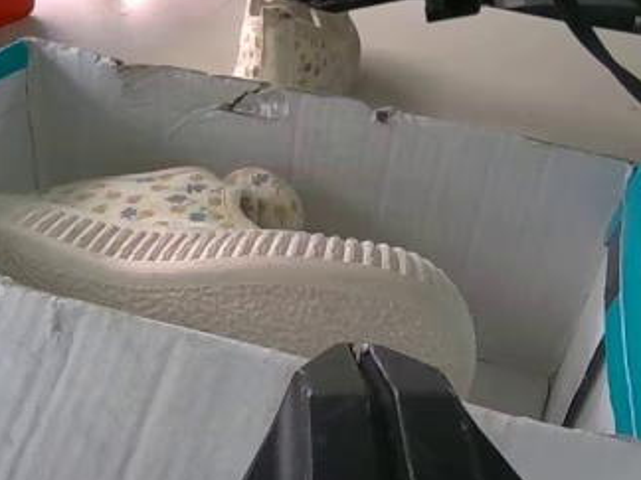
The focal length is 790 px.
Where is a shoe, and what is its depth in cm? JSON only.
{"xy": [200, 251], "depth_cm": 20.6}
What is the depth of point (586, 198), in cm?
23.8
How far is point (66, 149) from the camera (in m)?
0.28
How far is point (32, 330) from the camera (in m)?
0.14
